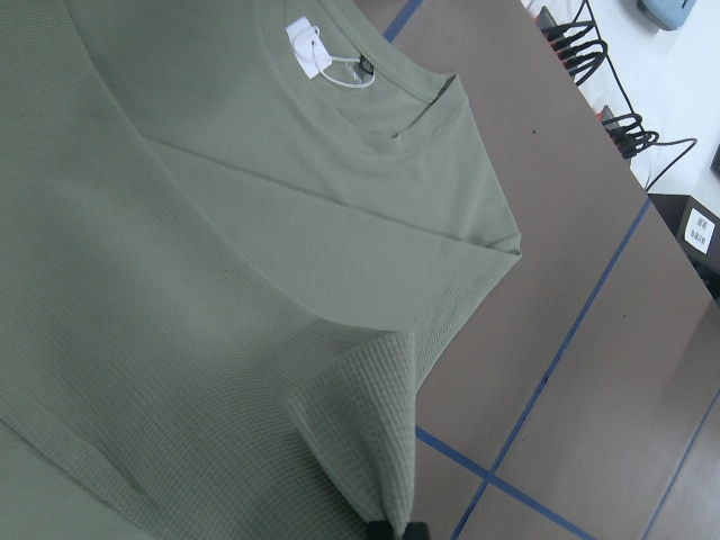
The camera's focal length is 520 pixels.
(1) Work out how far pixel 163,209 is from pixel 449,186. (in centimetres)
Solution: roughly 27.0 cm
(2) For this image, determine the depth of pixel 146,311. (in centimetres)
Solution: roughly 27.4 cm
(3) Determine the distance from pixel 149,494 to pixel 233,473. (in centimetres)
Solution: roughly 4.8 cm
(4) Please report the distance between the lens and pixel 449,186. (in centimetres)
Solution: roughly 49.5 cm
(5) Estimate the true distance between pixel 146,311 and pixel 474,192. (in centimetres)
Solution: roughly 34.1 cm
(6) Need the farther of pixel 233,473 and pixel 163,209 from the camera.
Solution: pixel 163,209
